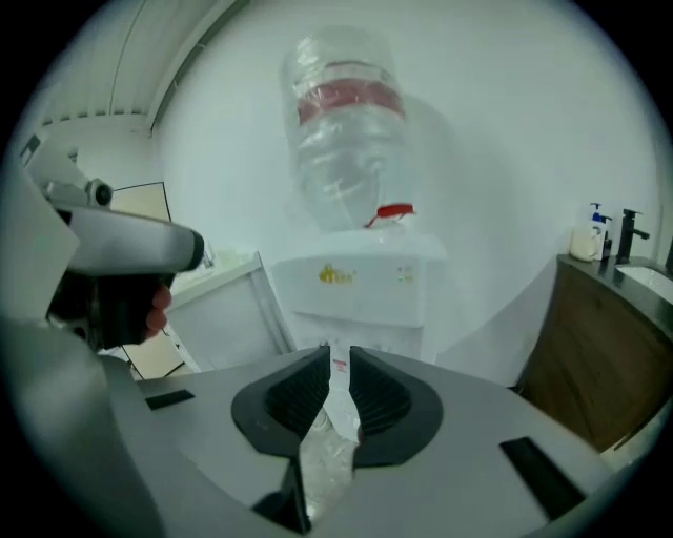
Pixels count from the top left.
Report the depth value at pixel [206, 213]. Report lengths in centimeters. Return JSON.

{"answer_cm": 77.8}

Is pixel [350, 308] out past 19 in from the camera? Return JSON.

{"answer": false}

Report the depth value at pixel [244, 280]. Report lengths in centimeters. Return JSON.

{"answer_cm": 62.8}

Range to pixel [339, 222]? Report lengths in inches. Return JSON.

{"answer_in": 11.1}

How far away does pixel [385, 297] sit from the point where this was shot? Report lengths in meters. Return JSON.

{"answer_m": 0.201}

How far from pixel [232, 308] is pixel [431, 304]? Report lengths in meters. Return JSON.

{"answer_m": 0.687}

